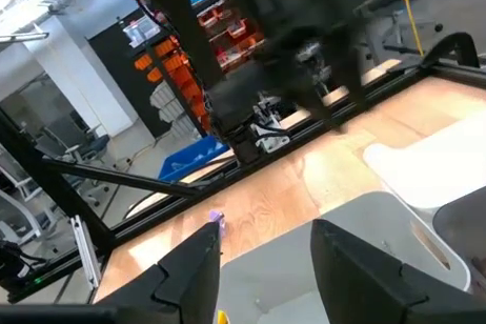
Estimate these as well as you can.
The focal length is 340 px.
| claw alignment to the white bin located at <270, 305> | right 3.2 centimetres, then down 20.7 centimetres |
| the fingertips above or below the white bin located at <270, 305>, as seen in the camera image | above |
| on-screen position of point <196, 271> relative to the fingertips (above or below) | below |
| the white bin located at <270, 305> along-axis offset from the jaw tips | 20.0 centimetres |
